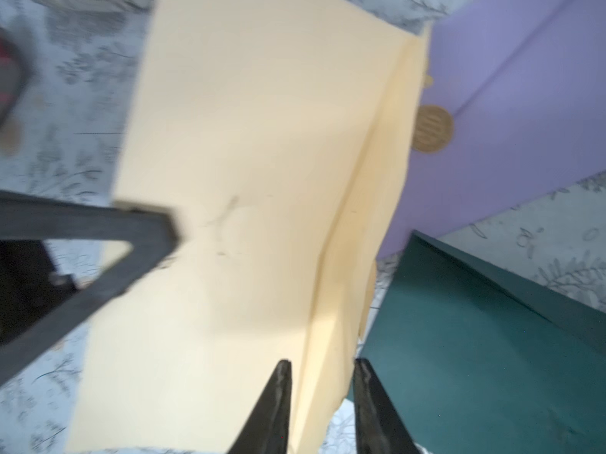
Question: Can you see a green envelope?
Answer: Yes

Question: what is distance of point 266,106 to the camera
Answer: From the look of it, point 266,106 is 11.5 centimetres from the camera.

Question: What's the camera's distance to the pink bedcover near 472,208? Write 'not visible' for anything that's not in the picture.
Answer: not visible

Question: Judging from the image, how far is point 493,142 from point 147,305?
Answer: Point 147,305 lies at a distance from point 493,142 of about 19.2 centimetres.

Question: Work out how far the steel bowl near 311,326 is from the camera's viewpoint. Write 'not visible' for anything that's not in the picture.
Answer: not visible

